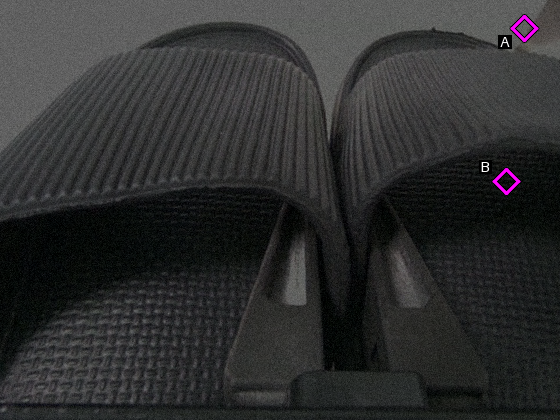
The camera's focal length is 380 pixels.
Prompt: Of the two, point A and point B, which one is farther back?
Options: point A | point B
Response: point A

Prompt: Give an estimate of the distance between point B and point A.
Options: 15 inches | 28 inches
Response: 15 inches

